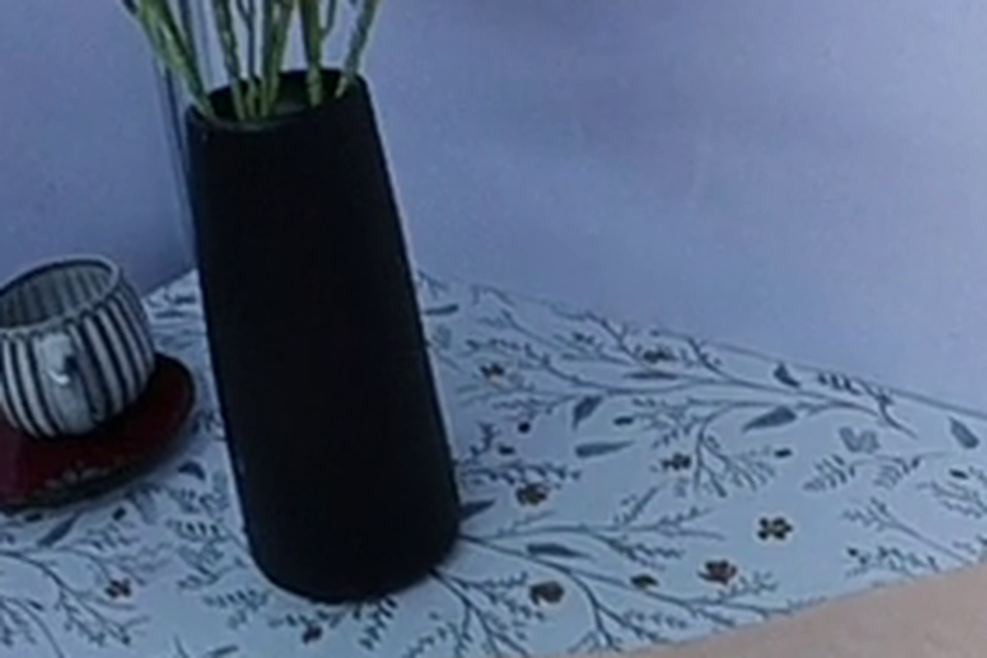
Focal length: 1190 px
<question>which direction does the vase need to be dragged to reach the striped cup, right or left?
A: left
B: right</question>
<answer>A</answer>
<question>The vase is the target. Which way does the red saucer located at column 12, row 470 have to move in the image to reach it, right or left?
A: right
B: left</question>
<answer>A</answer>
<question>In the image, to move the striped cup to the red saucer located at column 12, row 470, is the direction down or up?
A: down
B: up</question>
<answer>A</answer>
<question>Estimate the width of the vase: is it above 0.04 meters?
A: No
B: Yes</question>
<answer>B</answer>
